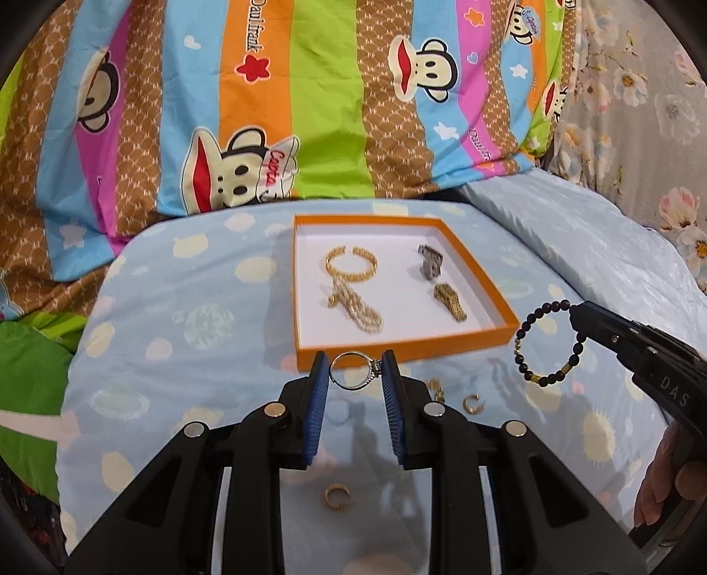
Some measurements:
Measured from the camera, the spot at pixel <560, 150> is 0.80m away.
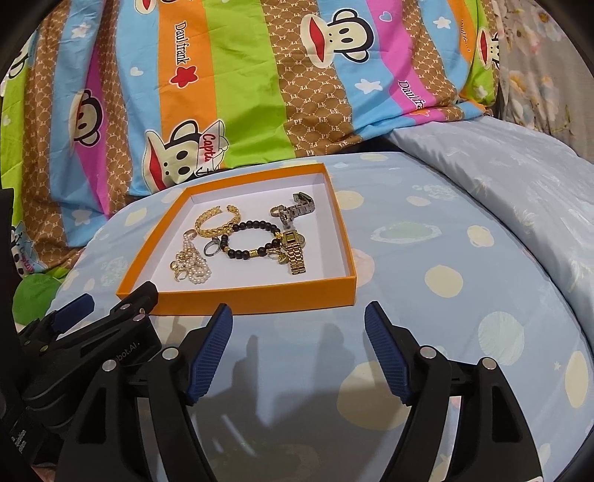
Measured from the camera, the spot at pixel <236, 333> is 0.16m away.
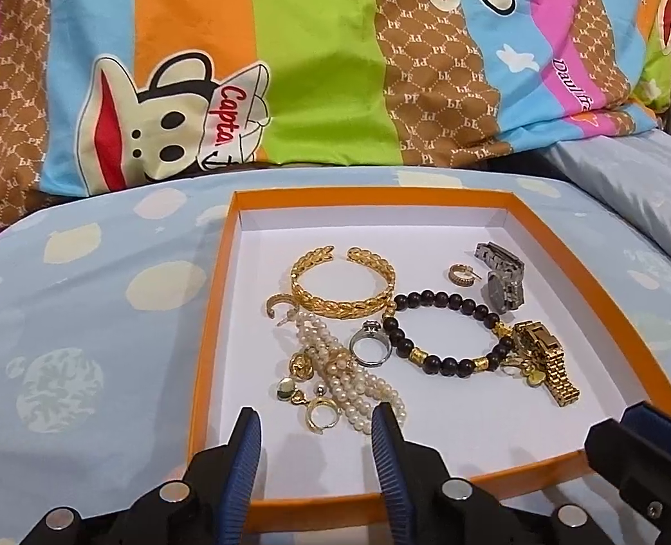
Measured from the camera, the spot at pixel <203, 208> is 0.30m away.
